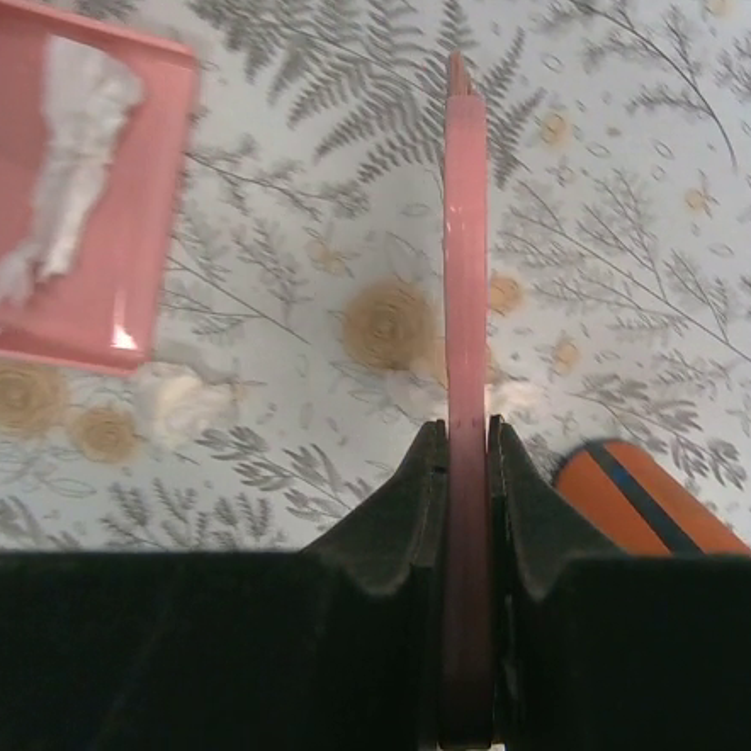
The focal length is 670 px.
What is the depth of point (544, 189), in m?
0.315
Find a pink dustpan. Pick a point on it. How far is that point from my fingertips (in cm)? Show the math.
Where the fingertips would meet: pixel (471, 436), depth ≈ 14.9 cm
Pink dustpan: pixel (90, 318), depth ≈ 30.2 cm
Ahead = object depth - fingertip depth = 30.2 - 14.9 = 15.3 cm
Right of the fingertips ≈ -17.5 cm
Down from the fingertips ≈ -3.4 cm
Distance = sqrt(ahead^2 + right^2 + down^2) = sqrt(15.3^2 + (-17.5)^2 + (-3.4)^2) = 23.5 cm
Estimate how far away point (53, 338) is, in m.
0.302
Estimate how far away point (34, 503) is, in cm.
31.4
